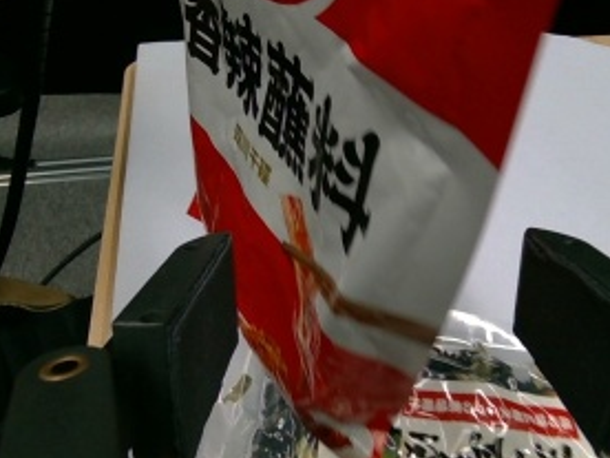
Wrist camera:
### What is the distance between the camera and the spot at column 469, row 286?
10.8 inches.

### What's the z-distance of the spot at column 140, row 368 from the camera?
2.7 inches.

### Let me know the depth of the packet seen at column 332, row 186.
3.7 inches.

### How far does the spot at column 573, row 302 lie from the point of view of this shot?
3.0 inches.

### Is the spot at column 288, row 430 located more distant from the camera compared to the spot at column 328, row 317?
Yep.

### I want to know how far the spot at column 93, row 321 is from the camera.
10.5 inches.

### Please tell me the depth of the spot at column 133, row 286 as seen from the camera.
10.7 inches.

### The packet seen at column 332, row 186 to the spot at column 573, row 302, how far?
1.9 inches.

